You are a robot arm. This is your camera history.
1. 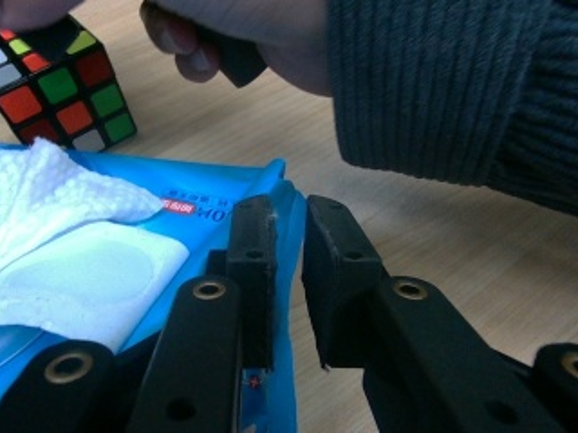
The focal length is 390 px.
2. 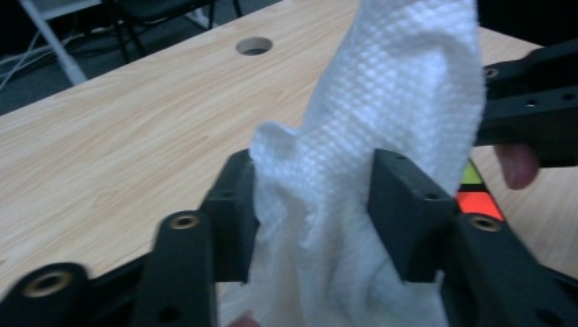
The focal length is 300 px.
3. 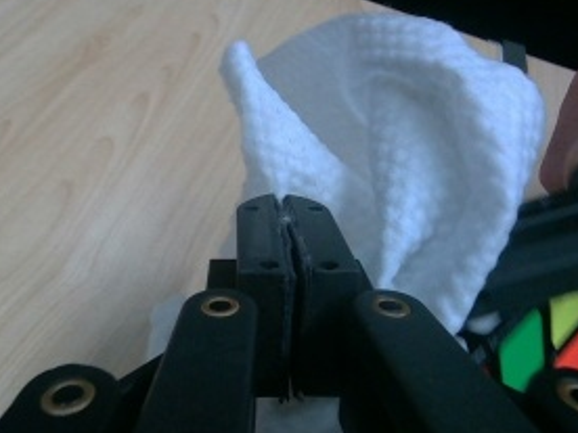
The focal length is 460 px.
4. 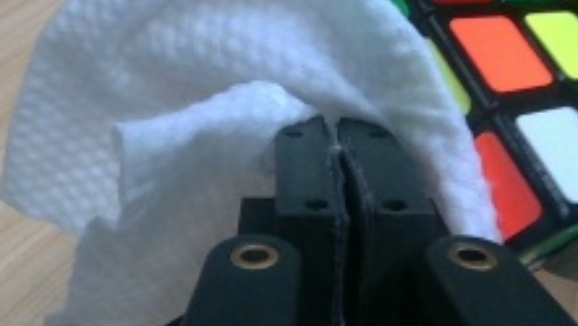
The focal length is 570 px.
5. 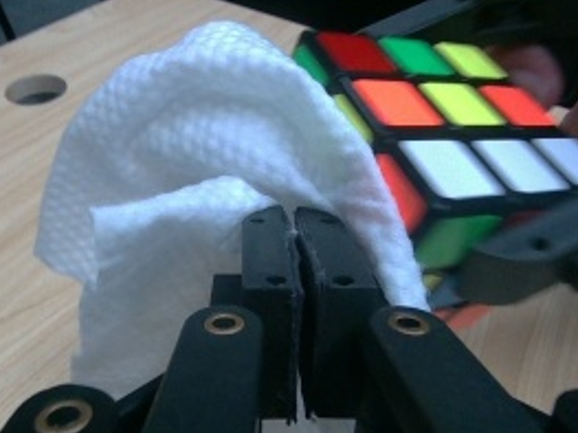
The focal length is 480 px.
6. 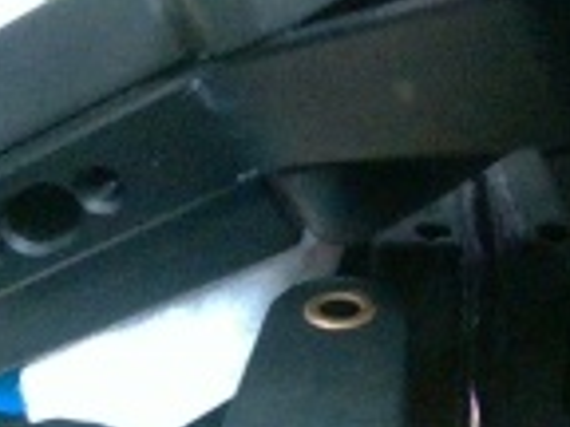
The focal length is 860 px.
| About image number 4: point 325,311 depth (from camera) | 3.0 inches |
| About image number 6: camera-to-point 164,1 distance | 1.9 inches |
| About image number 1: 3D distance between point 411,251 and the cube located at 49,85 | 7.1 inches |
